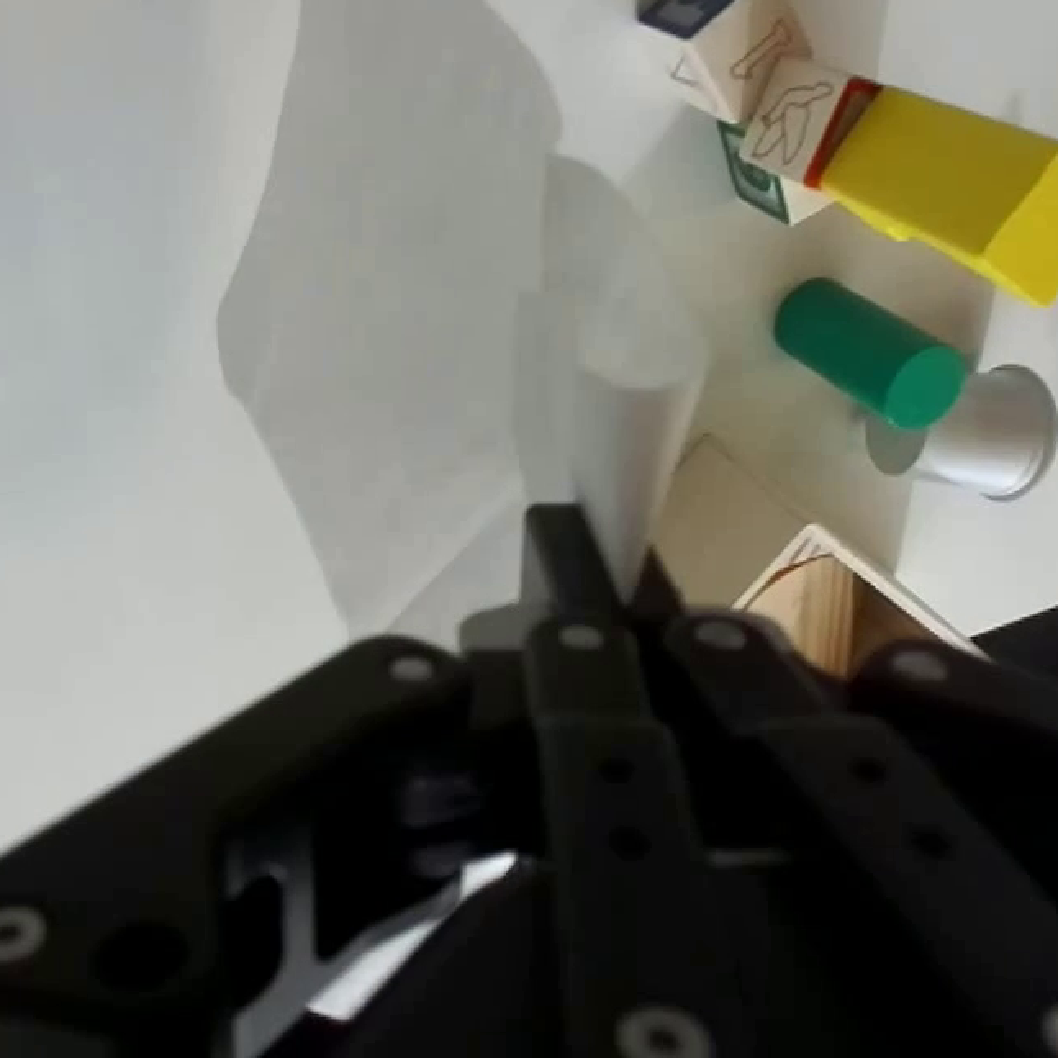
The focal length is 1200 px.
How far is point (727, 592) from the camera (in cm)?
40.0
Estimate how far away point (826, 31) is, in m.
0.365
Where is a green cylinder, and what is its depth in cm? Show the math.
Location: (855, 346)
Endpoints: (778, 305), (952, 407)
Apparent span = sqrt((952 - 778)^2 + (407 - 305)^2) = 202 px
True span ≈ 6.5 cm
Depth = focal length * true span / apparent span = 1200 * 6.5 / 202 = 38.6 cm
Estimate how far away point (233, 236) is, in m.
0.344
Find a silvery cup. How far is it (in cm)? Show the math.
Location: (998, 434)
Endpoints: (902, 472), (1057, 410)
Apparent span = sqrt((1057 - 902)^2 + (472 - 410)^2) = 167 px
True span ≈ 5.7 cm
Depth = focal length * true span / apparent span = 1200 * 5.7 / 167 = 41.0 cm
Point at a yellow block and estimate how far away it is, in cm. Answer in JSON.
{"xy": [955, 189], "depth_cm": 28.0}
